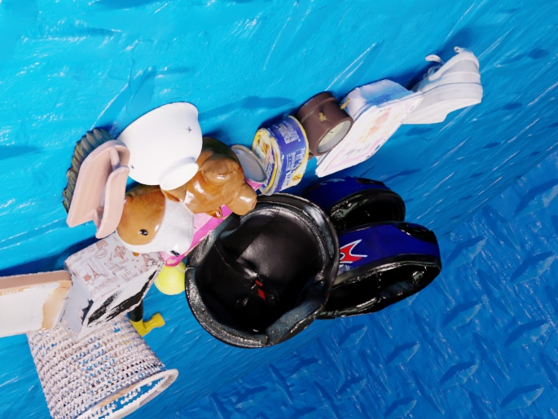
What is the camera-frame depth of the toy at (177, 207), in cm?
96.9
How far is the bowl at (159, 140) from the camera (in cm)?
87.2
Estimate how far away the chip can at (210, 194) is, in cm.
108.6
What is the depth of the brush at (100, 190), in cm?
83.4
